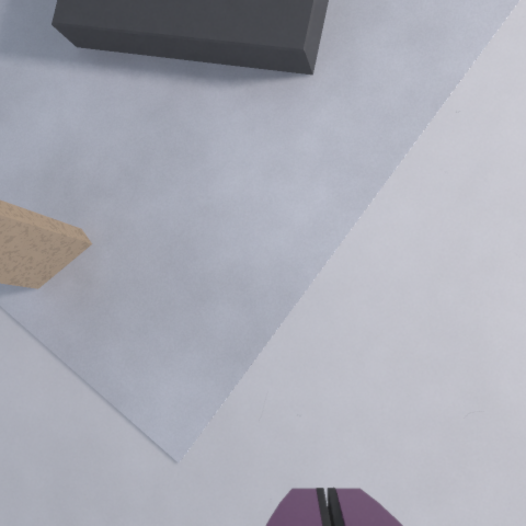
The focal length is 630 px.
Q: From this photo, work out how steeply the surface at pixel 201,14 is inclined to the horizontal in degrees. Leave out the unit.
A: 0
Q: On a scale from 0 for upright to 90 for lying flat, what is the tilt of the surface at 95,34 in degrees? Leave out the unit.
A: 1
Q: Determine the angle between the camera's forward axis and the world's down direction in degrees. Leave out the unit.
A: 15
